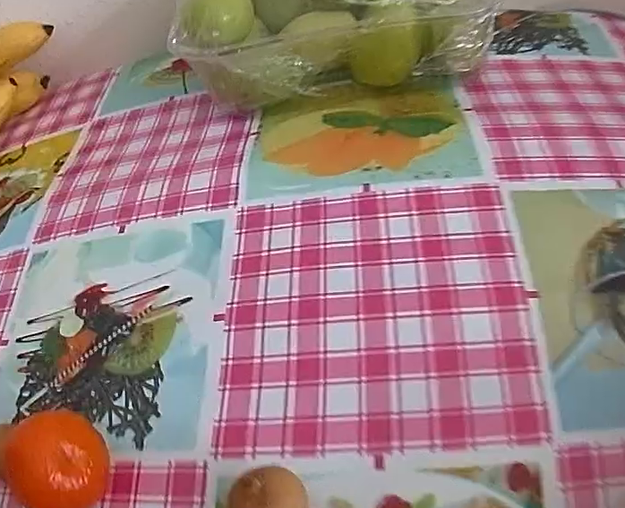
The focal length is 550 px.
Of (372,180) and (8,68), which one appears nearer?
(372,180)

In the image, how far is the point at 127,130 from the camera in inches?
13.82

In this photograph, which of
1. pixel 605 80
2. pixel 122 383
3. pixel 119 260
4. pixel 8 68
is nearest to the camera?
pixel 122 383

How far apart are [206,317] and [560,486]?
15.6cm

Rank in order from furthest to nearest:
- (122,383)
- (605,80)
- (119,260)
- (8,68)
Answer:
(8,68), (605,80), (119,260), (122,383)

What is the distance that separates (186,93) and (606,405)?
0.32 meters

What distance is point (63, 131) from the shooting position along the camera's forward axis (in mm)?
375

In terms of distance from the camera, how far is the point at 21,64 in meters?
0.41

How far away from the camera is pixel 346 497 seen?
17.1 centimetres

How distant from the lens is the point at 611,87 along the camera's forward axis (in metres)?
0.30

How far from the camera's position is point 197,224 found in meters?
0.27

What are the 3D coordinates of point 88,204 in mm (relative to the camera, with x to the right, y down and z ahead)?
(-127, -32, 298)

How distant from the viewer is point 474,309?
0.21m

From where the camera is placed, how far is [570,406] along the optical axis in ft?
0.58

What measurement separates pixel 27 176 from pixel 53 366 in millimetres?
176

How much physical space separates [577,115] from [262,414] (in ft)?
0.77

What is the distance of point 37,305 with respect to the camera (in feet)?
0.85

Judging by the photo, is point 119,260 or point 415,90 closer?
point 119,260

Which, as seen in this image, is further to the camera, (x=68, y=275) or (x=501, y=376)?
(x=68, y=275)

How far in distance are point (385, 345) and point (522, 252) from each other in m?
0.07

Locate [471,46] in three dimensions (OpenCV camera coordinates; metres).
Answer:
(0.089, -0.120, 0.288)

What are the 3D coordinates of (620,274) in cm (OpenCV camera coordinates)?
(13.1, 0.2, 20.9)

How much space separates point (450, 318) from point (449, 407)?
3.8cm
